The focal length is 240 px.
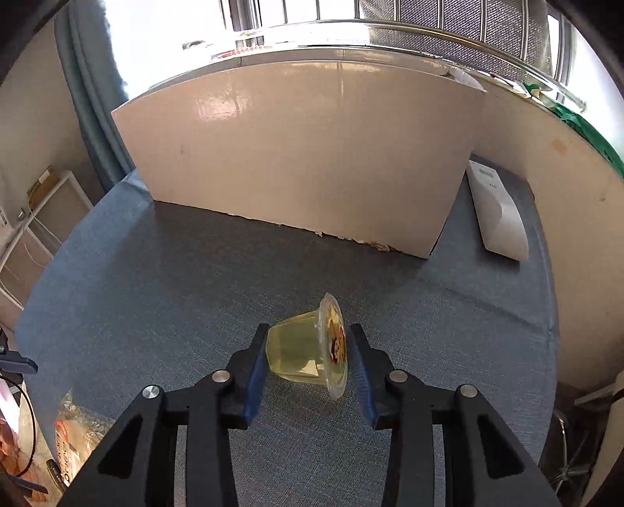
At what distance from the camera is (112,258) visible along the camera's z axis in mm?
183

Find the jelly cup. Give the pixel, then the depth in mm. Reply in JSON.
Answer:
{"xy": [308, 353], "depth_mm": 100}

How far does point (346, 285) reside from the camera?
0.150 m

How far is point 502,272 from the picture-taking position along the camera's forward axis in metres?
0.143

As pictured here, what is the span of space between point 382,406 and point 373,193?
0.357ft

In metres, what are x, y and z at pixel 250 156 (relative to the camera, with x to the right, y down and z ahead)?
(-0.036, -0.072, 0.138)

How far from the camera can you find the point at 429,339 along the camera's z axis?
0.124 metres

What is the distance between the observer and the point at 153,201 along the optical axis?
228 millimetres

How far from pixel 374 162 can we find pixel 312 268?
78mm

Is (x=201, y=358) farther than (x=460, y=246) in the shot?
No

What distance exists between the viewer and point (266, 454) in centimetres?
9.5

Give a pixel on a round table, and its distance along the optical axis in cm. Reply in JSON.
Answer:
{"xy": [164, 273], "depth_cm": 16.6}

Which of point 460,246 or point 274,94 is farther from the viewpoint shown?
point 460,246

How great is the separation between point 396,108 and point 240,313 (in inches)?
5.56

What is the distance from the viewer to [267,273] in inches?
6.25

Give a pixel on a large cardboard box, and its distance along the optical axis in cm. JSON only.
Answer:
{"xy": [304, 152], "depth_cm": 12.3}

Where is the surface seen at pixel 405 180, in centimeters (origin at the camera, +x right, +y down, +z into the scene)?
(5.2, -4.7, 11.4)

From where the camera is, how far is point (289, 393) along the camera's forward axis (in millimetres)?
115

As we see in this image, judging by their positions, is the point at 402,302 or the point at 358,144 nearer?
the point at 358,144

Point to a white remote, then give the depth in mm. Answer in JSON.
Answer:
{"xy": [497, 217], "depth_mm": 146}

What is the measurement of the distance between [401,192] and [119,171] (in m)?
0.779
